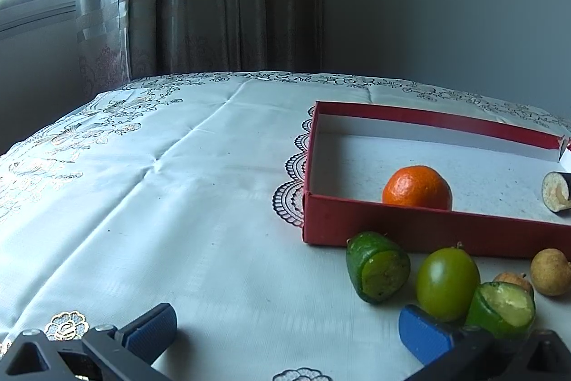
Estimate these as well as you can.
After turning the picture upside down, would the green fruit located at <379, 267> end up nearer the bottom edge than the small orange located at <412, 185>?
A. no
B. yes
A
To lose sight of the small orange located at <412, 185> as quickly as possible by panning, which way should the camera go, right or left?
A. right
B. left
B
